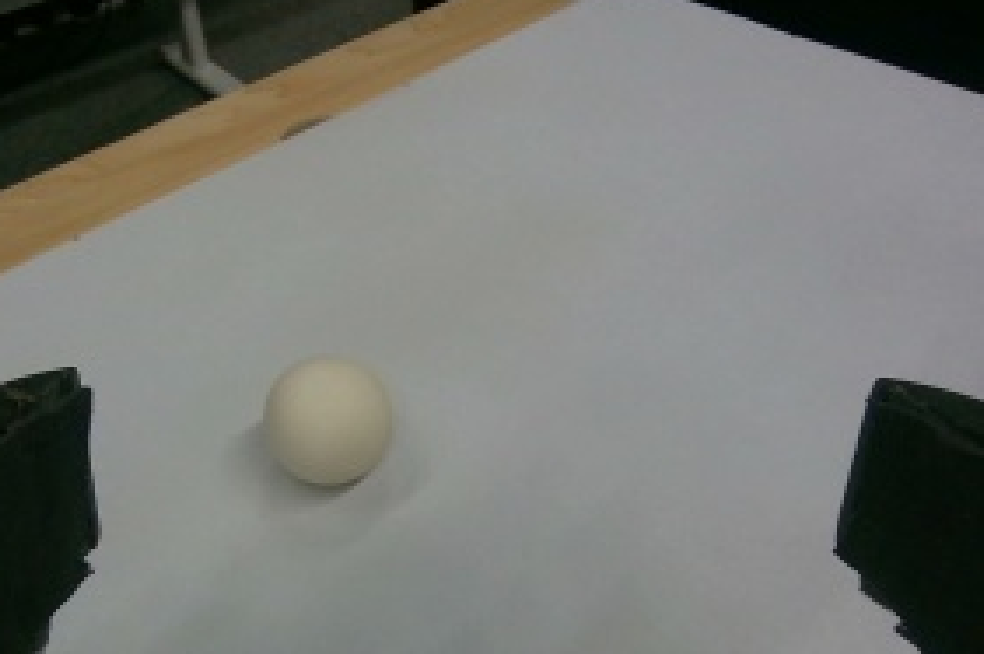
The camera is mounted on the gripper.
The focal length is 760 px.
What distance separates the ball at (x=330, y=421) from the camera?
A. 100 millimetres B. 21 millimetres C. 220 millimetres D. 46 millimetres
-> C
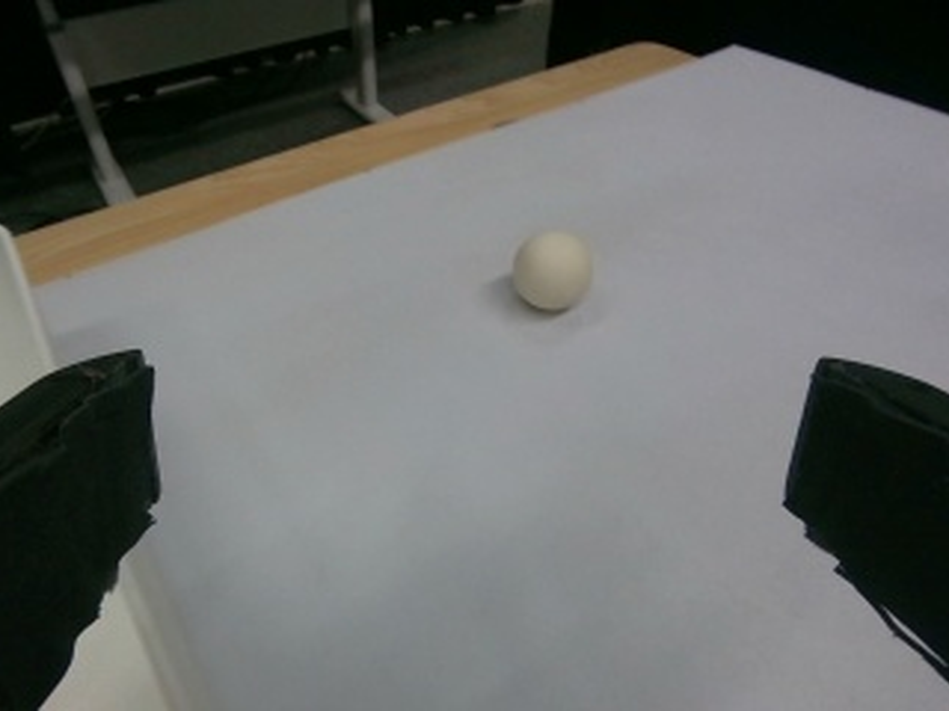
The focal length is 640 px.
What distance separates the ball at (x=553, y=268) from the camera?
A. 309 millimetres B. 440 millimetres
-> A
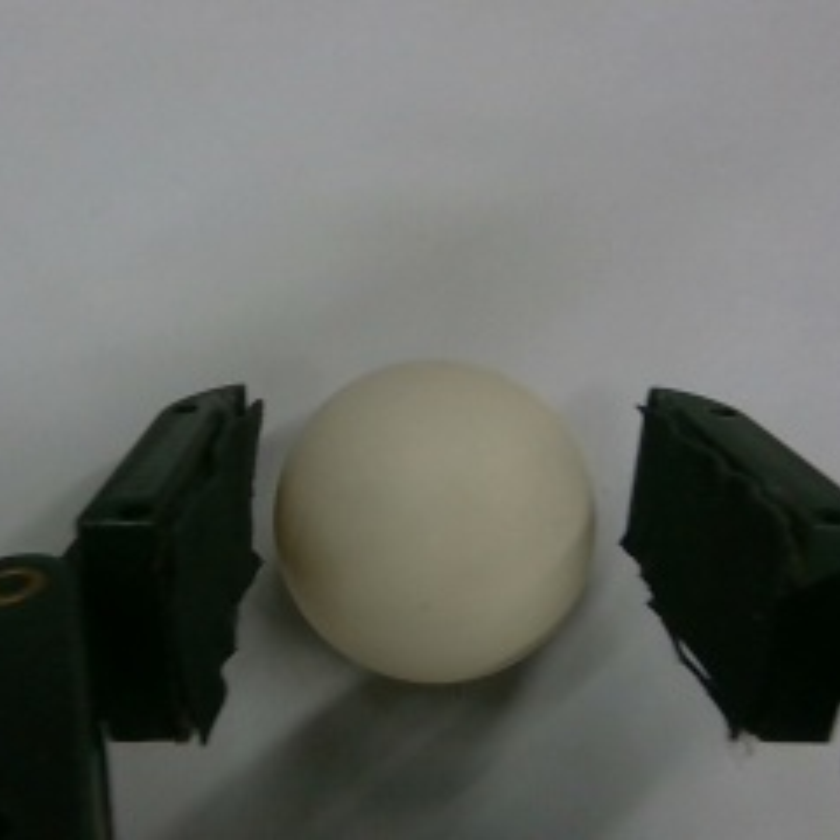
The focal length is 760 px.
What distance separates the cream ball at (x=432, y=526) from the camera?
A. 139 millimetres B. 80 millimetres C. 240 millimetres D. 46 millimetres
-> B
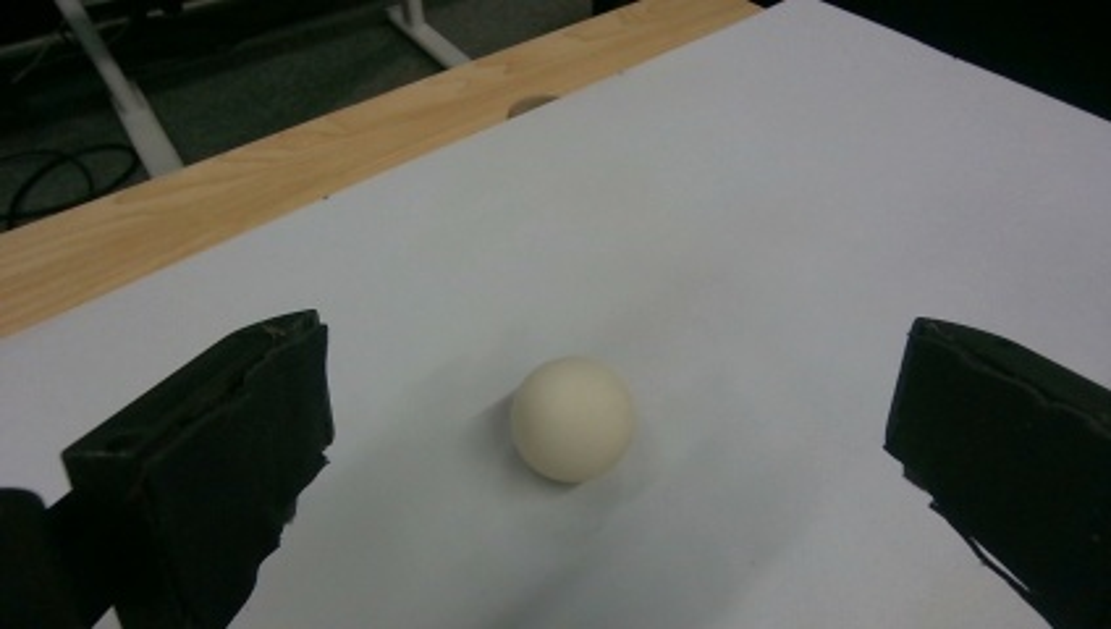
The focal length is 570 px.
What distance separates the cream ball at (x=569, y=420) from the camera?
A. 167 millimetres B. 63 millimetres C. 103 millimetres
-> A
